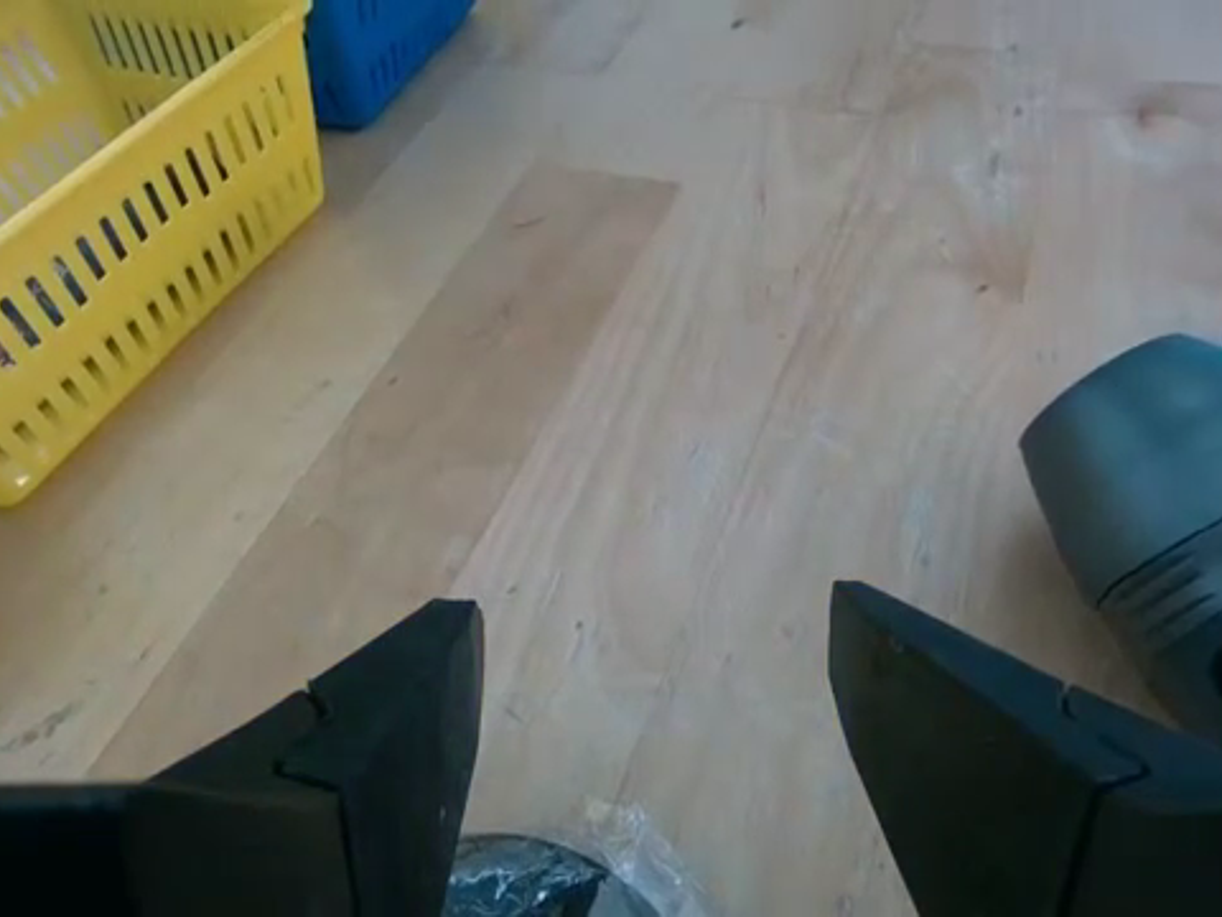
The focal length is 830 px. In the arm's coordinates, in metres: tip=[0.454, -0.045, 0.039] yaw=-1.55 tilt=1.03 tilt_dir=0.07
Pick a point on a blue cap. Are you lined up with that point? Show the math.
Blue cap: pixel (1205, 513)
Spot straight below the gripper: (653, 717)
Offset right in the image: about 0.075 m
Offset up in the image: about 0.010 m
Image right, in the arm's axes = (cos(yaw), sin(yaw)) = (cos(-1.55), sin(-1.55)) = (0.021, -1.000)
Image up, in the arm's axes = (-sin(yaw), cos(yaw)) = (1.000, 0.021)
Move = offset right * image right + offset up * image up = 0.075 * (0.021, -1.000) + 0.010 * (1.000, 0.021) = (0.012, -0.075) m
New position = tip + move = (0.454, -0.045) + (0.012, -0.075) = (0.466, -0.120) m
Distance to move = sqrt(0.012^2 + (-0.075)^2) = 0.076 m
Lined up (within 0.02 m)? 0.076 >= 0.02, so no
